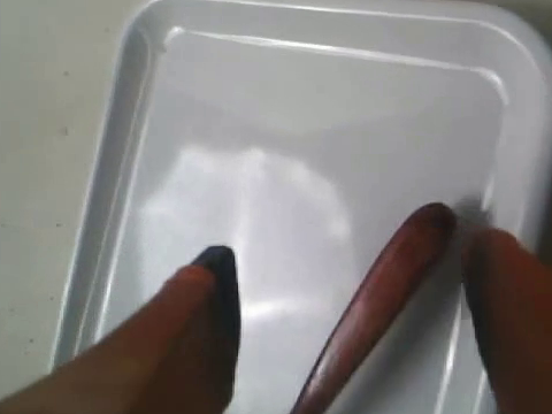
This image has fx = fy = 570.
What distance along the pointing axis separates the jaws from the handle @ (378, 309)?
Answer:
about 29 millimeters
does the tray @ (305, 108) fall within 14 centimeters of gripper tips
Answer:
yes
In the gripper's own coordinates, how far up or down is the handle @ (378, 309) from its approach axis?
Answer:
down: 28 millimeters
